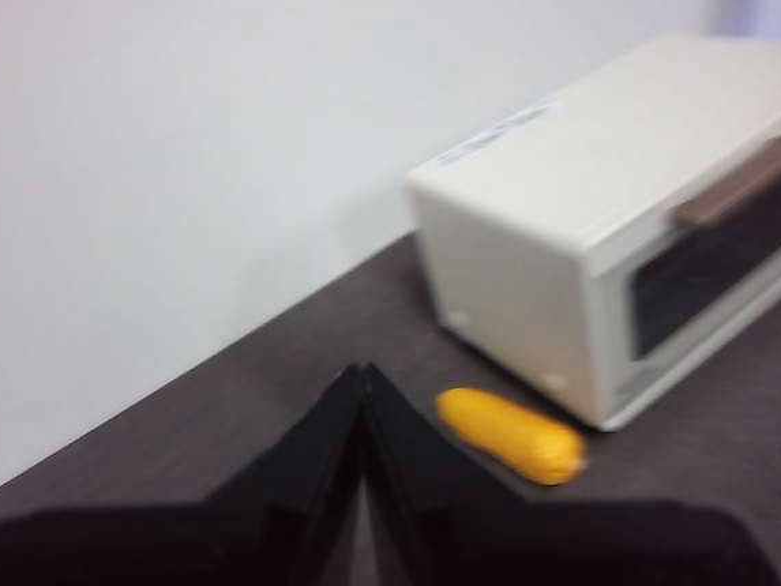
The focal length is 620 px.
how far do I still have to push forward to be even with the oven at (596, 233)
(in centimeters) 29.8
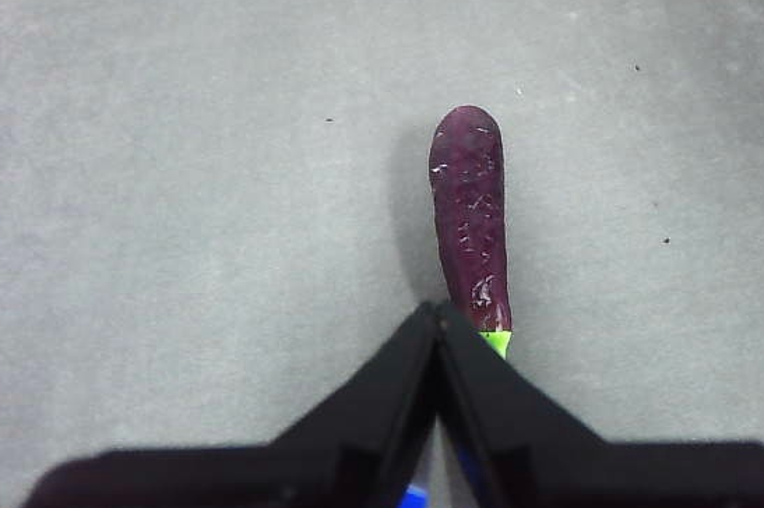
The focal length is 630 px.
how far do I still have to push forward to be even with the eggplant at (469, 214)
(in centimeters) 20.6
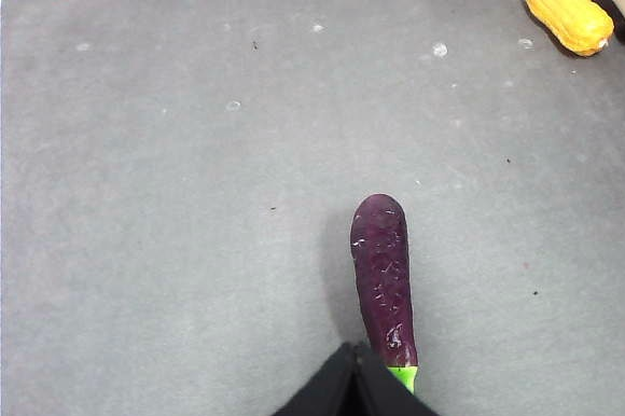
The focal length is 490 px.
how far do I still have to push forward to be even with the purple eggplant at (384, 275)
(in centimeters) 20.7
